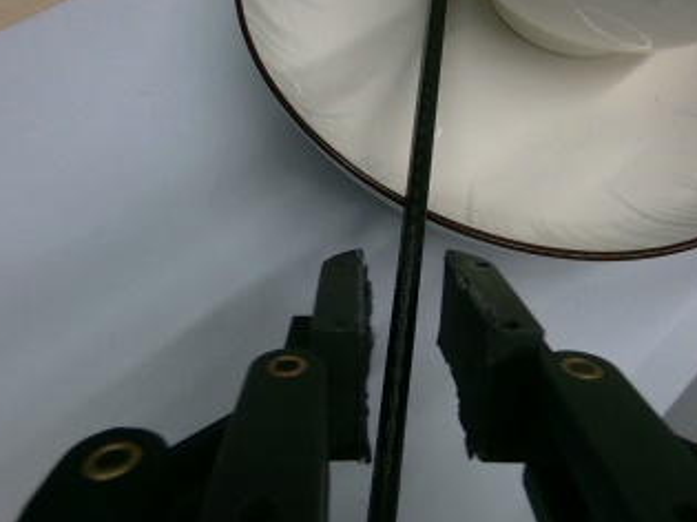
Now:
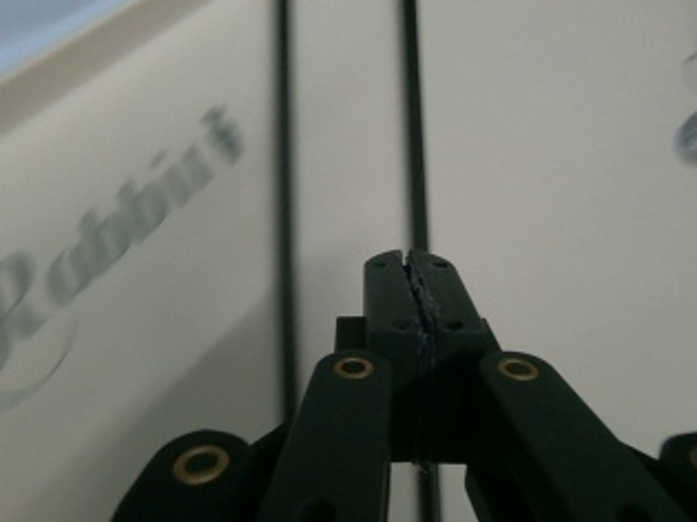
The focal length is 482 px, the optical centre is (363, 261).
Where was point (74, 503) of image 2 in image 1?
out of view
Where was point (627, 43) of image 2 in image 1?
out of view
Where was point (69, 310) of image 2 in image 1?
out of view
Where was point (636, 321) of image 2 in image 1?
out of view
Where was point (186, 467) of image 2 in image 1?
on the gripper
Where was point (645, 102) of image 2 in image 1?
out of view
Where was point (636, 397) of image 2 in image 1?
out of view
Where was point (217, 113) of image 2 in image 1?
out of view
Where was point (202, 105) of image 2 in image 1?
out of view
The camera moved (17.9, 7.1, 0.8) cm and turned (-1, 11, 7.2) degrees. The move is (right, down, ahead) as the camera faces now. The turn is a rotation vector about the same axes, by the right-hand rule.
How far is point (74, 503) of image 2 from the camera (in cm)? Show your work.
Same point in image 1: out of view, so can't triangulate
Estimated depth: about 11.4 cm
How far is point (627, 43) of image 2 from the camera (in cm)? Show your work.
Same point in image 1: out of view, so can't triangulate
Estimated depth: about 21.5 cm
